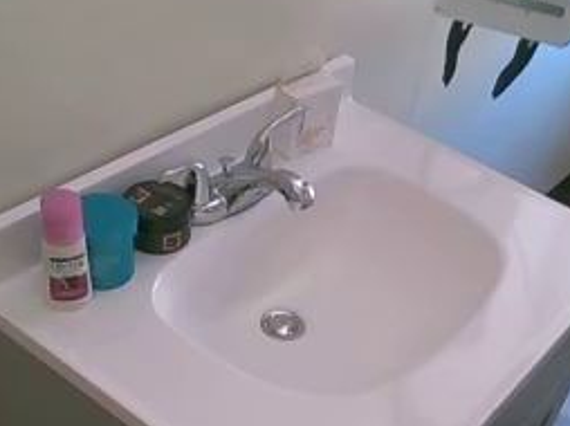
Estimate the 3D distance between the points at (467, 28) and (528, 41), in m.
0.09
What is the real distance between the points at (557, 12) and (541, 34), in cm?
3.3
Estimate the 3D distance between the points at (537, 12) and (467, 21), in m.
0.09
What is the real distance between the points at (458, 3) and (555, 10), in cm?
12.7
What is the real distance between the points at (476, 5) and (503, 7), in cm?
3.5
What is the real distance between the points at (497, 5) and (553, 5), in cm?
7.3
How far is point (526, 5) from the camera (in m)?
1.15
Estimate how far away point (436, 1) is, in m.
1.14
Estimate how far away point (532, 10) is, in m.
1.15
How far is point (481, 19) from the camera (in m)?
1.15
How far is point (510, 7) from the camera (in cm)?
114.4
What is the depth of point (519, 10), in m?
1.15
